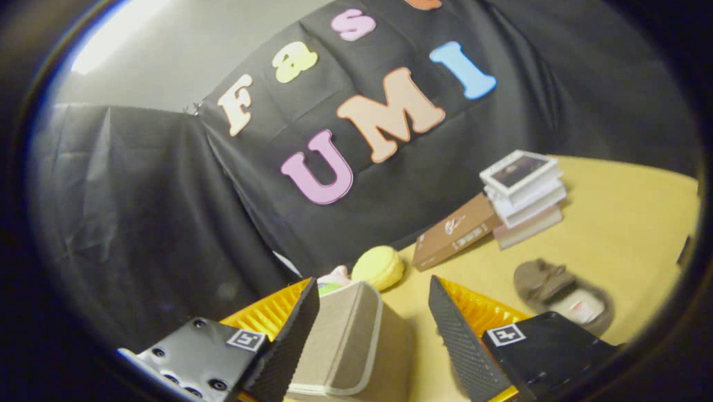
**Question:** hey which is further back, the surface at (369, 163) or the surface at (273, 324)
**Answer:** The surface at (369, 163)

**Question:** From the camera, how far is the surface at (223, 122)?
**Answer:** 1.141 meters

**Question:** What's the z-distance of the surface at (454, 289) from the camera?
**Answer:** 0.120 meters

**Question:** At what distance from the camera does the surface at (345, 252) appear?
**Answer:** 1.109 meters

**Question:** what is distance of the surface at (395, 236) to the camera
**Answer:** 1.018 meters

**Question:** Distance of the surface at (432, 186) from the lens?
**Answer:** 0.918 meters

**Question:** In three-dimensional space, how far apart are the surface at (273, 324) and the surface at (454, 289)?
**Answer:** 0.105 meters

